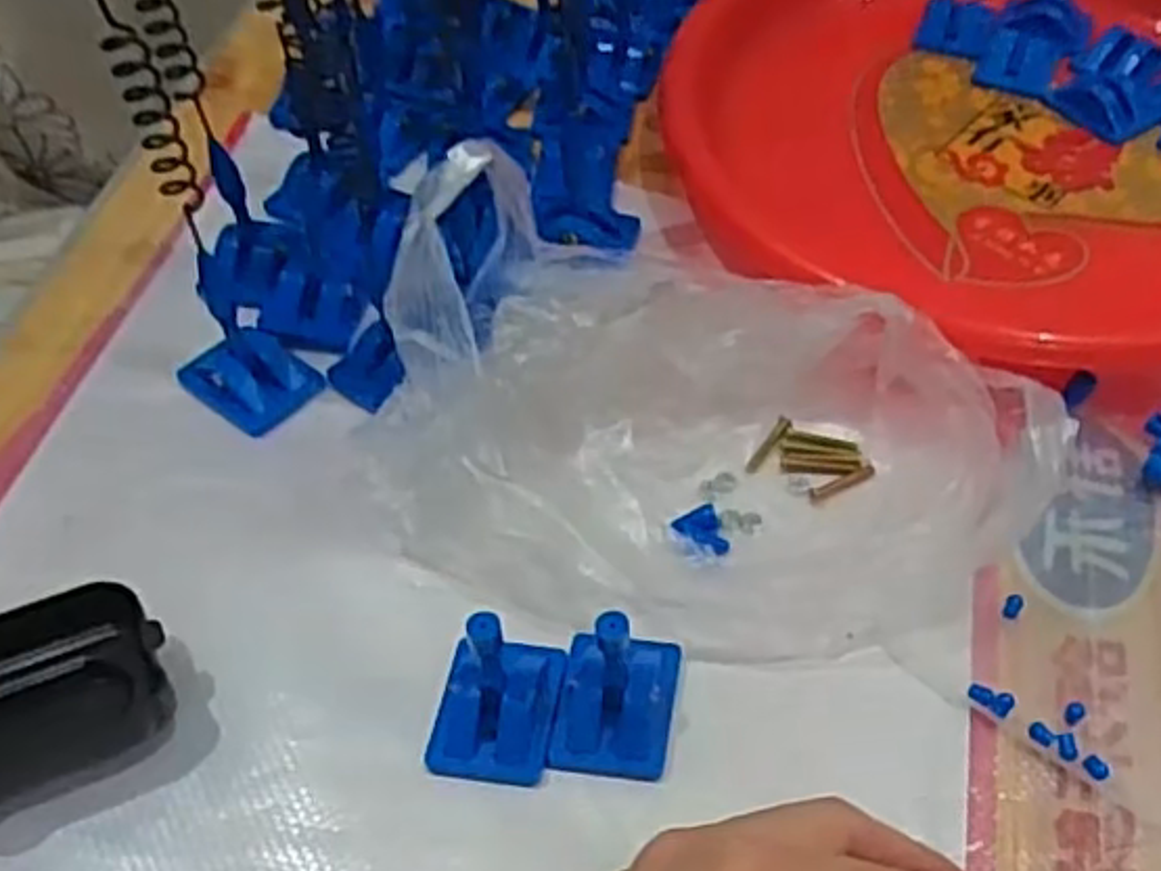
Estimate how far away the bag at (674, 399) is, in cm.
37.0
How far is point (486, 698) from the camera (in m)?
0.317
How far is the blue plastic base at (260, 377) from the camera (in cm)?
42.1
